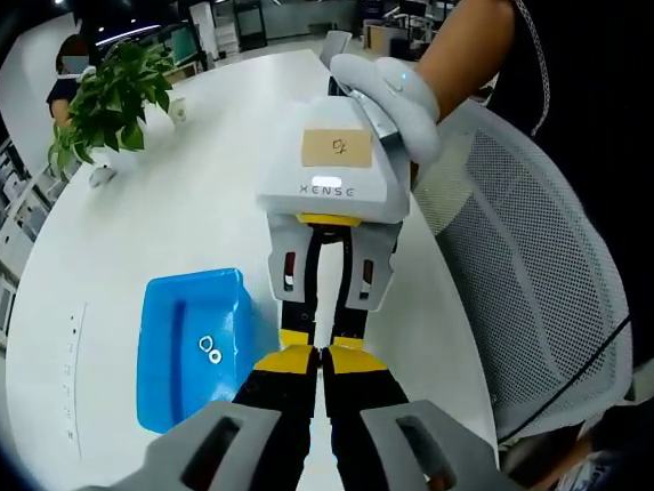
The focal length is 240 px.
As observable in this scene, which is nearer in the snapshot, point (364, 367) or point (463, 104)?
point (364, 367)

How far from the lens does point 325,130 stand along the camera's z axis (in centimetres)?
8.1

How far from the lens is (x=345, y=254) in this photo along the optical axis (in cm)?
15.6

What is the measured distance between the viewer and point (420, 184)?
368 mm

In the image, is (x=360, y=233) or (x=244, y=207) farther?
(x=244, y=207)

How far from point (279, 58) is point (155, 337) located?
1.437m

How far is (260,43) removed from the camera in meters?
4.281

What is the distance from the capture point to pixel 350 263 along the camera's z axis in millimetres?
152

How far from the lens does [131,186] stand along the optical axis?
1.364 feet

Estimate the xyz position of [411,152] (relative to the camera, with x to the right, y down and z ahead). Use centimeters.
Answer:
(3.5, -3.8, 9.0)

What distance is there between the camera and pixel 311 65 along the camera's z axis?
2.809 ft

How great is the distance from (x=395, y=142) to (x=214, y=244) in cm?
28.6

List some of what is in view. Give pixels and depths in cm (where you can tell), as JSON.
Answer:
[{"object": "tray", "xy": [170, 339], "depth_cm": 22.1}, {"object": "mesh office chair", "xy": [541, 283]}]

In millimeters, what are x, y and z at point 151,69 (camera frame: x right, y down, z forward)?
(-393, -396, 319)

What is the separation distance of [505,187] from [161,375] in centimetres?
45.4

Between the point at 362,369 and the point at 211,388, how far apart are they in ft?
0.660

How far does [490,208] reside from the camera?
264mm

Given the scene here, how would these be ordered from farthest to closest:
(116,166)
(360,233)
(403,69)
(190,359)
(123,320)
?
1. (116,166)
2. (123,320)
3. (190,359)
4. (360,233)
5. (403,69)
